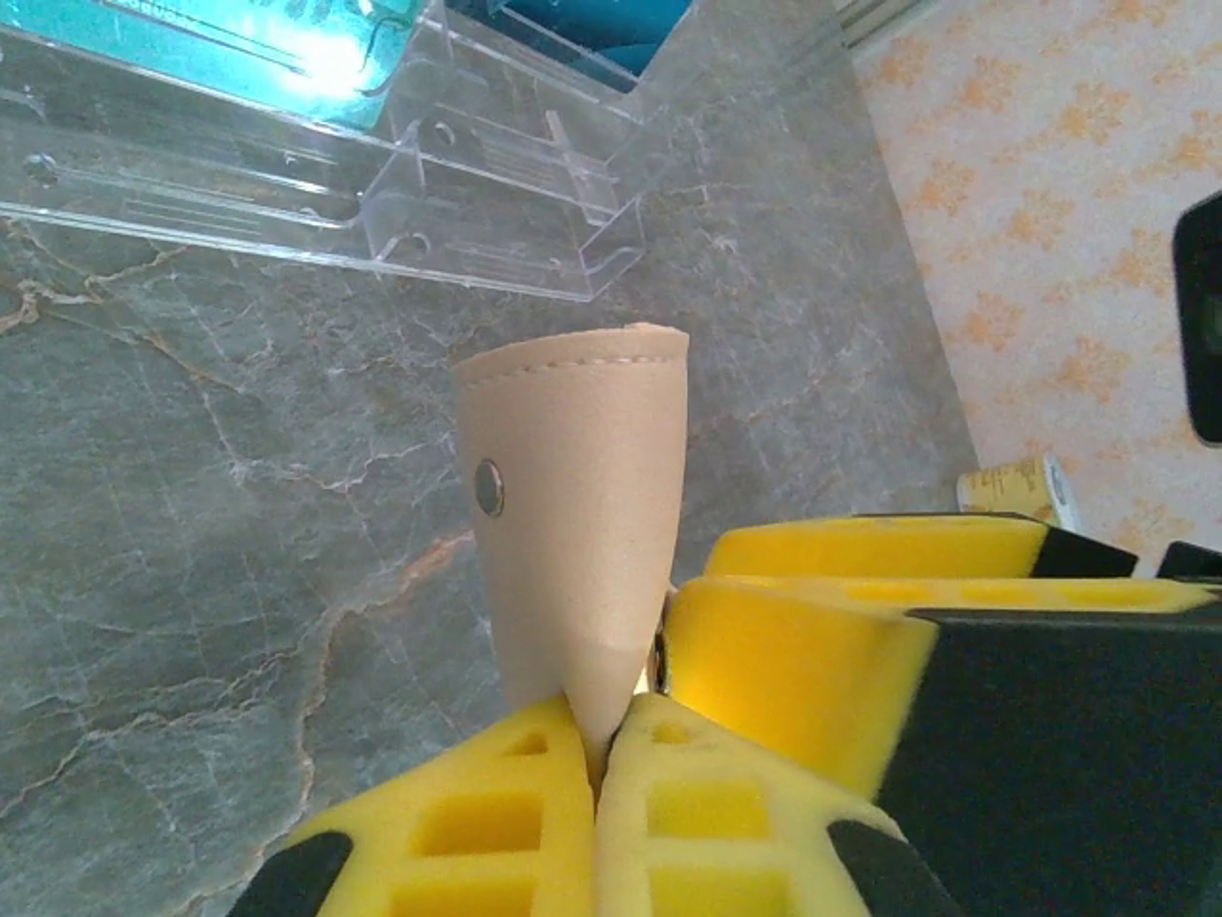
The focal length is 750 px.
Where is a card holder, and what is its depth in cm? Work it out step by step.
Pixel: (573, 488)
Opposite edges: (572, 333), (572, 713)
Size in the image = 713 - 333 = 380 px
Actual size ≈ 4.2 cm
Distance from the camera = focal length × actual size / size in the image = 750 × 4.2 / 380 = 8.3 cm
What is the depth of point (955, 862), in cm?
7.6
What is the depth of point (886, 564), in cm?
14.0
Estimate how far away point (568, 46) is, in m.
0.235
